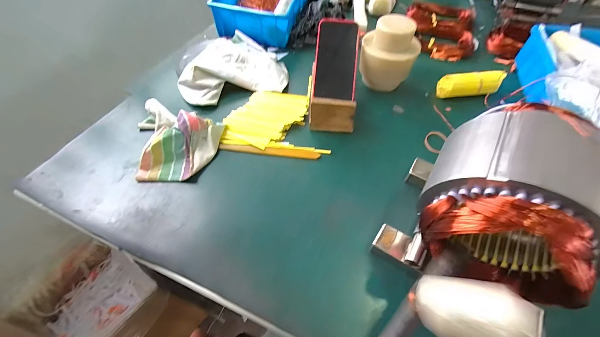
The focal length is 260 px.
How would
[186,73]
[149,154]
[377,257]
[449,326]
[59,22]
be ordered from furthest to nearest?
[59,22] → [186,73] → [149,154] → [377,257] → [449,326]

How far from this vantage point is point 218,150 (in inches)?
18.24

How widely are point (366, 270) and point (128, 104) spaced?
533 millimetres

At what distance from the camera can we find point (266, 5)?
695 millimetres

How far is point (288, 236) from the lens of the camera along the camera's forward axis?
405 millimetres

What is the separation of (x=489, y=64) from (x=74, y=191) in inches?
34.43

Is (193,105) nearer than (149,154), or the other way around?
(149,154)

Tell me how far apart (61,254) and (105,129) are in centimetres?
59.7

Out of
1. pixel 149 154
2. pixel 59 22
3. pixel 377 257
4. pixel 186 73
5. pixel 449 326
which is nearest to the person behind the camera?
pixel 449 326

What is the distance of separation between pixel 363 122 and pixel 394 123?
60mm

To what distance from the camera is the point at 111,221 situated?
0.383 meters

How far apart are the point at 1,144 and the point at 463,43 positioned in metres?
1.123

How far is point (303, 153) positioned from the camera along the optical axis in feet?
1.523

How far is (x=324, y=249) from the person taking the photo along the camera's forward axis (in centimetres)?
39.5

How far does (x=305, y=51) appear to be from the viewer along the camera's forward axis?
0.654 metres

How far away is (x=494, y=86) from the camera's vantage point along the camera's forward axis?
53.4 centimetres

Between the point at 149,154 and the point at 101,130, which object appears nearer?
the point at 149,154

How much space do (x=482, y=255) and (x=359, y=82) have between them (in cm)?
41.3

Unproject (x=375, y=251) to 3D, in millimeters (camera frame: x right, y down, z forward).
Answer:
(103, 113, 358)

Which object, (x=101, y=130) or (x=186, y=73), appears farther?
(x=186, y=73)

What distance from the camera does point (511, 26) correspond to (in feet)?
2.238

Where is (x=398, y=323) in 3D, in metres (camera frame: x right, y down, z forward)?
(0.100, 0.159, 0.268)

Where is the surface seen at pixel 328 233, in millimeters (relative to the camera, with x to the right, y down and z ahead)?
(44, 100, 402)
